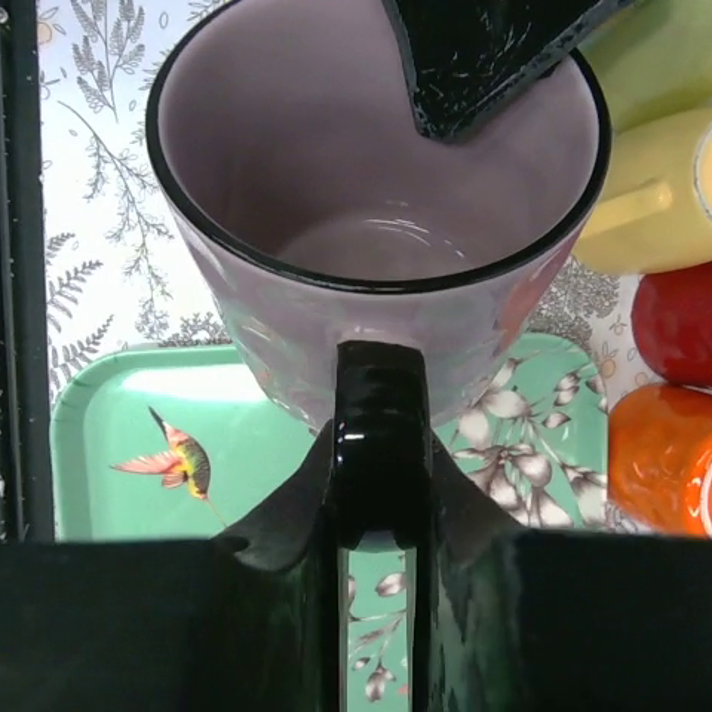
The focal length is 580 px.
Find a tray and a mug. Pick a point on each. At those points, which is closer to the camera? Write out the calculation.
Tray: at (159, 429), depth ≈ 31.8 cm
Mug: at (702, 181), depth ≈ 24.8 cm
Depths: 24.8 < 31.8
Closer to the camera: mug
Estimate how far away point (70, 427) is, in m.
0.303
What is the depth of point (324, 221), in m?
0.178
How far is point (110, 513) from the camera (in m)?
0.318
